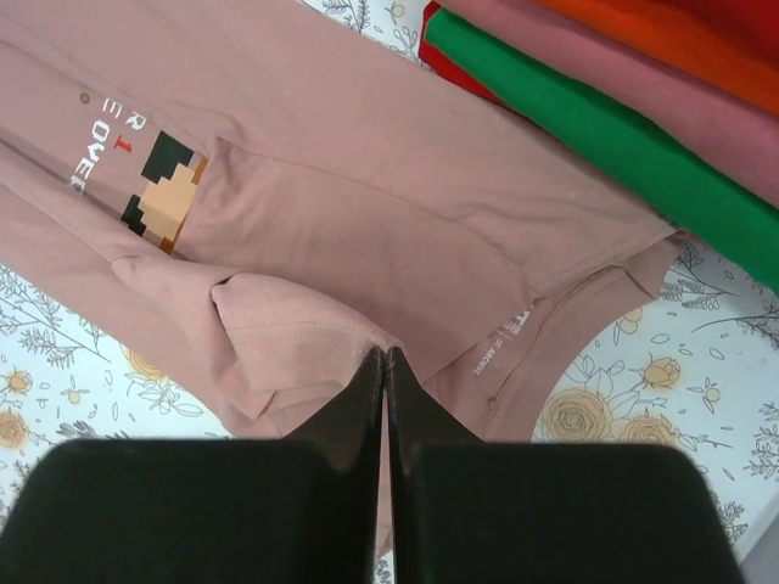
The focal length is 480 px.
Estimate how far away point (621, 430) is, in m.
0.279
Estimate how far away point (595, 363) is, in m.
0.279
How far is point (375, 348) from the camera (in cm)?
14.6
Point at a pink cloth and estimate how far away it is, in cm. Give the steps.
Position in the image: (345, 200)
Edges: (199, 397), (382, 47)
Span in the image = sqrt((382 - 199)^2 + (397 - 47)^2) = 395 px
Physical span: about 24.2 cm
Depth = focal length * physical span / span in the image = 480 * 24.2 / 395 = 29.4 cm
